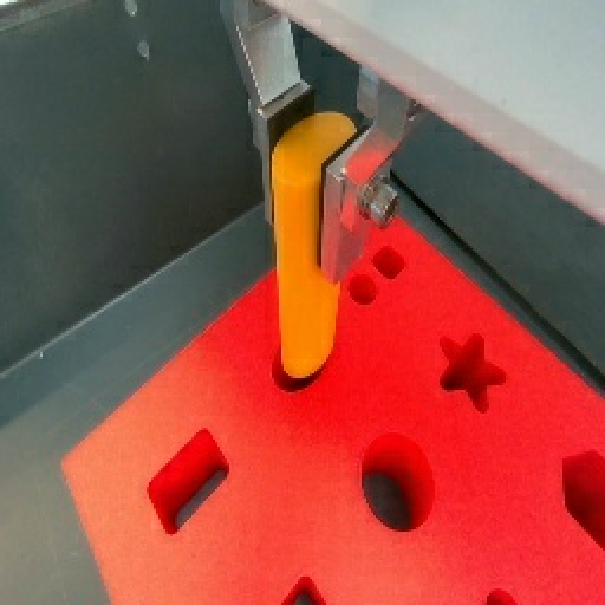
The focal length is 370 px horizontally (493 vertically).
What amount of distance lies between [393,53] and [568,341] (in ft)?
0.877

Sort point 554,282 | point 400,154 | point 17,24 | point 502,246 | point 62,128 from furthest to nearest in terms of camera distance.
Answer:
point 400,154, point 502,246, point 554,282, point 62,128, point 17,24

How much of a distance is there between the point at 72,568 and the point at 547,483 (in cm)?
25.4

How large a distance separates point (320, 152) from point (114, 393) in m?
0.204

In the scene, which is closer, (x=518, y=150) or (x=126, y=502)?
(x=518, y=150)

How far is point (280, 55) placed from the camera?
0.125 m

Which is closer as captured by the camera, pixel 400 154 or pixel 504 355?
pixel 504 355

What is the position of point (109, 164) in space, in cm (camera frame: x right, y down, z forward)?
(-12.9, -7.2, 25.4)

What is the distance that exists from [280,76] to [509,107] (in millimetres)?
85

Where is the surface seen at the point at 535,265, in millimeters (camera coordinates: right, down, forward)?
(180, -21, 275)

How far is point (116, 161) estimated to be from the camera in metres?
0.256

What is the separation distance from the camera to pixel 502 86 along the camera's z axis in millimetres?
62

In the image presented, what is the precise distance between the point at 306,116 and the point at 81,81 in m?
0.174

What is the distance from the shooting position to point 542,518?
17.0cm

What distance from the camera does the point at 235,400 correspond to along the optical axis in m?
0.197

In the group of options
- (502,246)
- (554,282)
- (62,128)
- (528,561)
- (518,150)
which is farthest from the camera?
(502,246)

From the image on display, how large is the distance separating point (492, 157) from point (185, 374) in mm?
264

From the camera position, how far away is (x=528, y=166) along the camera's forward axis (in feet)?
0.208

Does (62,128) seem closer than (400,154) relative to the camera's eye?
Yes

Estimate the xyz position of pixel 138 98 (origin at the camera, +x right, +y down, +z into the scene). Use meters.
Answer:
(-0.107, -0.105, 0.249)

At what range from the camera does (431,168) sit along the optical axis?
32.4cm

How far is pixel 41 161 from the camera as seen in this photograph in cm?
23.1

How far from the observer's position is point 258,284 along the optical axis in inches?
9.15
